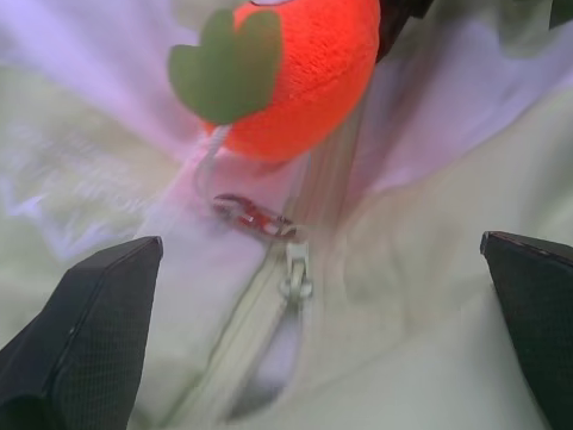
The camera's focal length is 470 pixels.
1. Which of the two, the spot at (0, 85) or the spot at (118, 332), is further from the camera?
the spot at (0, 85)
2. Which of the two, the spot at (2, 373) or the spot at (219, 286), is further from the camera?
the spot at (219, 286)
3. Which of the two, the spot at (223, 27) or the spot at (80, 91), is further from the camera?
the spot at (80, 91)
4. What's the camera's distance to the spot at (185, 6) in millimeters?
213mm
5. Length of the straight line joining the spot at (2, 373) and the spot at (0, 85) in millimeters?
162mm
